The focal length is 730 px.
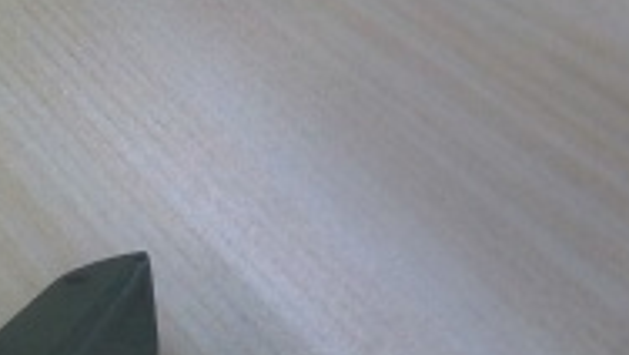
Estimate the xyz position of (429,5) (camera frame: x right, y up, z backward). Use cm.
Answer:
(2.2, 3.2, -14.0)

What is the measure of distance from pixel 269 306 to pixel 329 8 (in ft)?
0.196

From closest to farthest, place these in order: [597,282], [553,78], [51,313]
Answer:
1. [51,313]
2. [597,282]
3. [553,78]

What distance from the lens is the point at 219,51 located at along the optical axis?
0.448ft

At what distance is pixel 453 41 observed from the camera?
0.442 ft

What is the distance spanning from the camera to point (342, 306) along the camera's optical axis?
0.362 ft

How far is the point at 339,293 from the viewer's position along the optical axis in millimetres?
112

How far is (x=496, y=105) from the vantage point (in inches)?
5.01

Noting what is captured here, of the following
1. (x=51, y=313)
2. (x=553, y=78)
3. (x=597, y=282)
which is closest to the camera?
(x=51, y=313)

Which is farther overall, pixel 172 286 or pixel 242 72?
pixel 242 72

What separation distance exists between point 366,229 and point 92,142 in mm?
50

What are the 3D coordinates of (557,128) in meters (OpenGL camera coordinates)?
(0.042, 0.008, -0.124)

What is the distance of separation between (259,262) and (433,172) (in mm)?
33

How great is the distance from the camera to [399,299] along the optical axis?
110 mm

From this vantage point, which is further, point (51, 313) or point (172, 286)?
point (172, 286)

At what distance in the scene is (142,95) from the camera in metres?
0.133

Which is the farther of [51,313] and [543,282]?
[543,282]

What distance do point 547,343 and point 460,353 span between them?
0.013m

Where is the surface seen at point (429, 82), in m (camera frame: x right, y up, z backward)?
(0.021, 0.017, -0.131)

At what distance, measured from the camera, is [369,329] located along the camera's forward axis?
0.355ft

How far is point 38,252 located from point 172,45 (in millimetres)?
45

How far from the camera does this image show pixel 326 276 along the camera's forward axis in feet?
0.371
